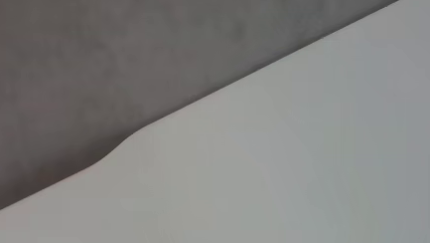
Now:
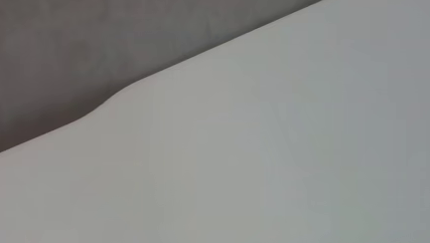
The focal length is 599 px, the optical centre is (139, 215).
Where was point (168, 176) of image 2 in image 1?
[175, 217]
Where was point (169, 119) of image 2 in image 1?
[174, 162]
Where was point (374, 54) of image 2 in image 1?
[359, 94]
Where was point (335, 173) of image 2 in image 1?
[326, 209]
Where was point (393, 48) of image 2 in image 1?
[376, 88]
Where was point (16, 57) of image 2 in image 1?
[31, 112]
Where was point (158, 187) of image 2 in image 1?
[166, 228]
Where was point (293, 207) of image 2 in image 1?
out of view
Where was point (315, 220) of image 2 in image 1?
out of view
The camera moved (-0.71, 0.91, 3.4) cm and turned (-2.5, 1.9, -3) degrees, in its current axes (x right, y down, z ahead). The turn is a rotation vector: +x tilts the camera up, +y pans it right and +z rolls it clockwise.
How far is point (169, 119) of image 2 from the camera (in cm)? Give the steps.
Match in image 1: (174, 162)
Lens distortion: small
Without the rotation = (174, 162) rotated by (2.5, -1.9, 3) degrees = (158, 137)
Shift in y = 137 - 119 = 18 px
Pixels from centre = 137 - 215 = -78 px
Depth = (focal length * move down - pixels from centre * move ahead) / shift = (599 * 0.91 - (-78) * 3.4) / 18 = (545.09 - (-265.2)) / 18 = 810.29 / 18 = 45.0 cm
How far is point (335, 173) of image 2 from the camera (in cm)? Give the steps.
Match in image 1: (326, 209)
Lens distortion: small
Without the rotation = (326, 209) rotated by (2.5, -1.9, 3) degrees = (305, 192)
Shift in x = 305 - 335 = -30 px
Pixels from centre = 305 - 139 = 166 px
Depth = (focal length * move right - pixels from centre * move ahead) / shift = (599 * (-0.71) - 166 * 3.4) / (-30) = (-425.29 - 564.4) / (-30) = -989.69 / (-30) = 33.0 cm
